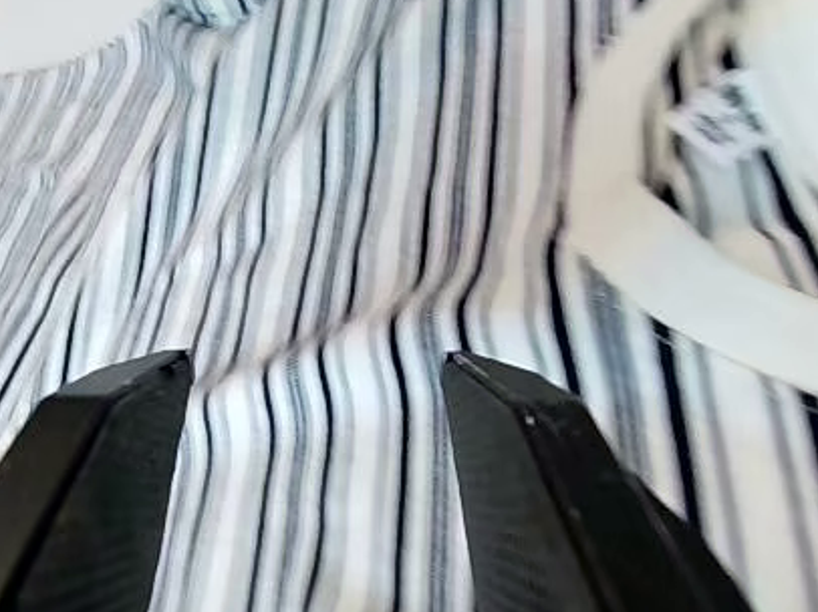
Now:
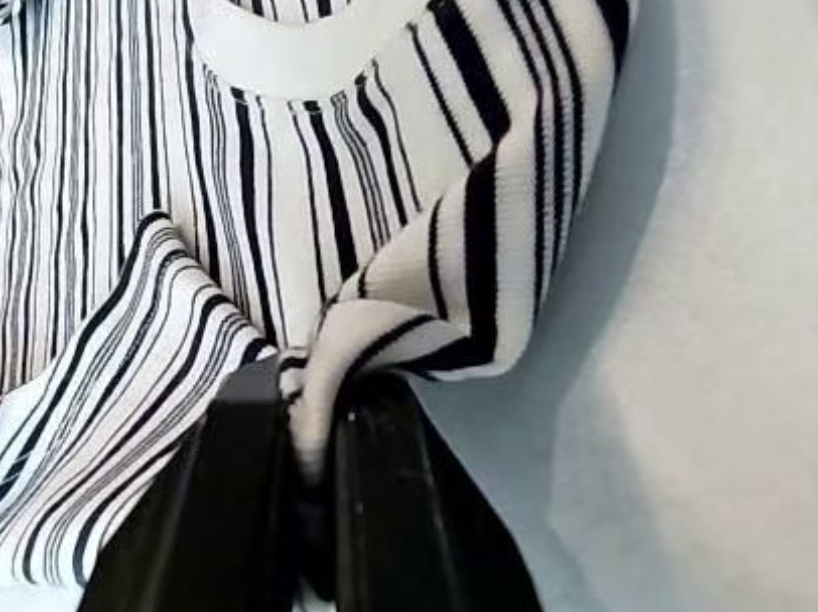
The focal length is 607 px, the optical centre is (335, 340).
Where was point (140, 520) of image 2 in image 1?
on the gripper
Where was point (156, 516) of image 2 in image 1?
on the gripper
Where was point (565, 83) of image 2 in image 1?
out of view
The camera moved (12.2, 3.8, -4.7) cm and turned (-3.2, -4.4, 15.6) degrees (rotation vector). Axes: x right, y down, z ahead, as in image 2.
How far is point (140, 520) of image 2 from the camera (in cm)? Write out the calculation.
In image 1: it moves with the camera, so can't triangulate
Estimated depth ~ 6.4 cm
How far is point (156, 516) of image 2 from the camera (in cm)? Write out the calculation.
In image 1: it moves with the camera, so can't triangulate
Estimated depth ~ 6.3 cm
